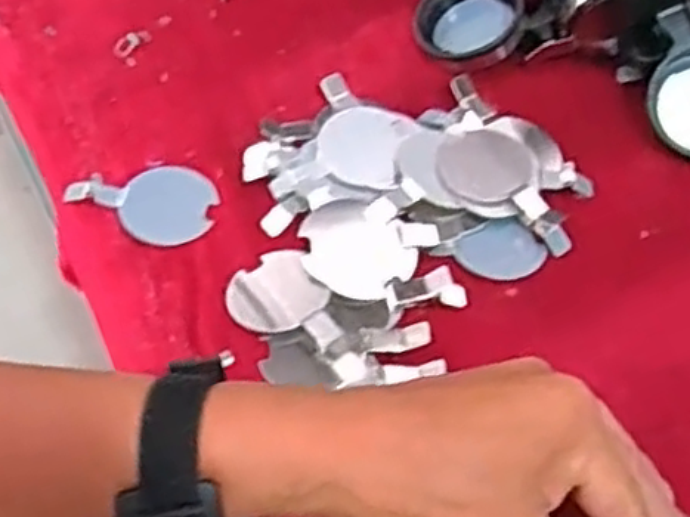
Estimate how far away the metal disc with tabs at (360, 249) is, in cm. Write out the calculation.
Edges: (299, 233), (437, 234)
Actual span: about 7.4 cm
Apparent span = sqrt((437 - 299)^2 + (234 - 233)^2) = 138 px
Focal length: about 930 px
Depth = focal length * actual span / apparent span = 930 * 7.4 / 138 = 49.9 cm
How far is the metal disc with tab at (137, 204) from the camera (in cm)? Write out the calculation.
Edges: (62, 201), (219, 201)
Actual span: about 8.7 cm
Apparent span = 219 - 62 = 157 px
Depth = focal length * actual span / apparent span = 930 * 8.7 / 157 = 51.5 cm
